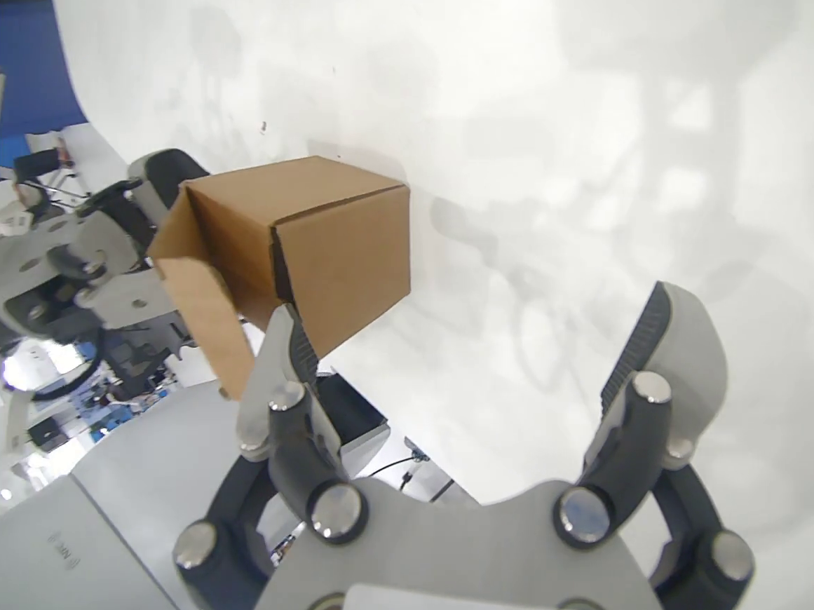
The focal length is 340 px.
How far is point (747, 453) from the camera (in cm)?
15.0
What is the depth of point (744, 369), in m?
0.135
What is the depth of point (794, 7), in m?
0.084
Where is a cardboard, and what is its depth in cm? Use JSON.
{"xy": [313, 232], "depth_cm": 14.0}
